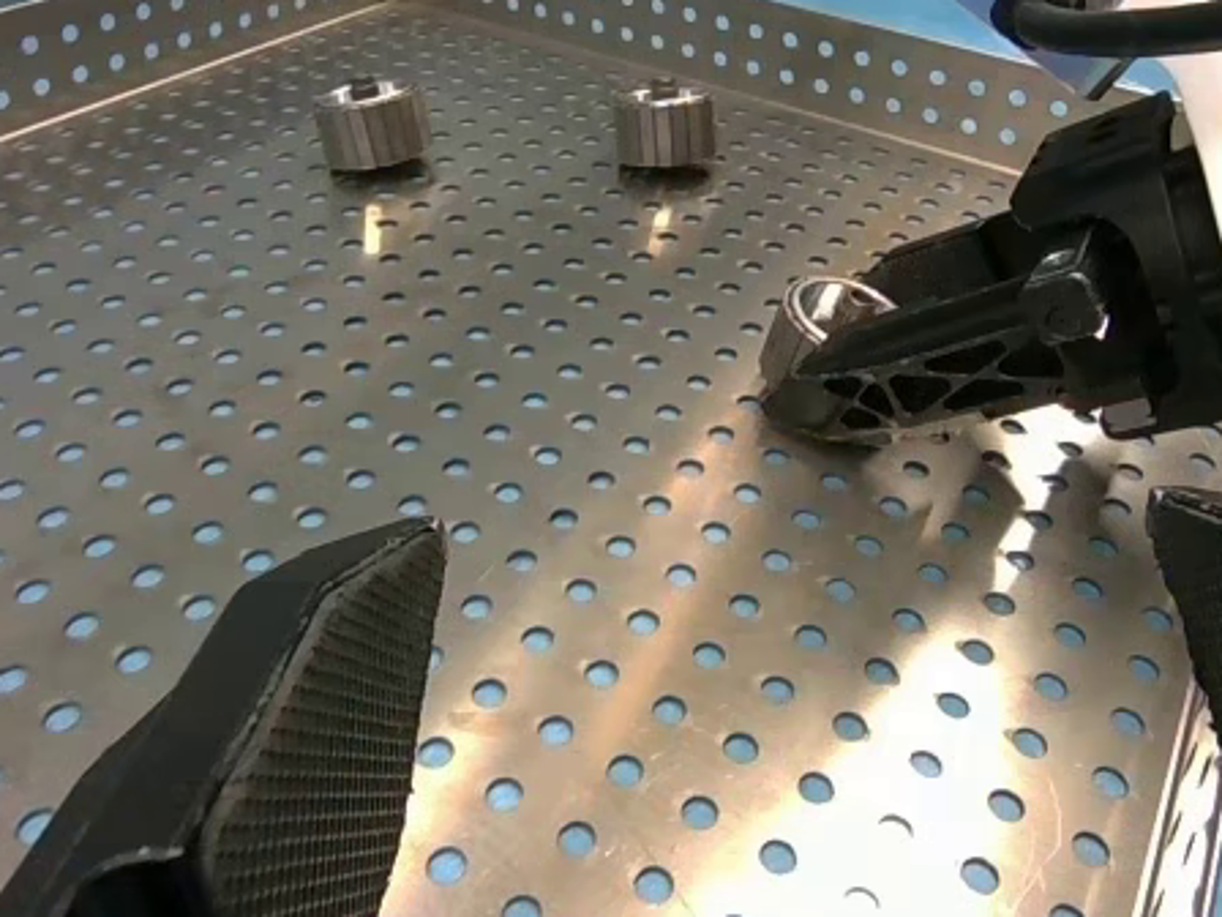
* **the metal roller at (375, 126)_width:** 3 cm
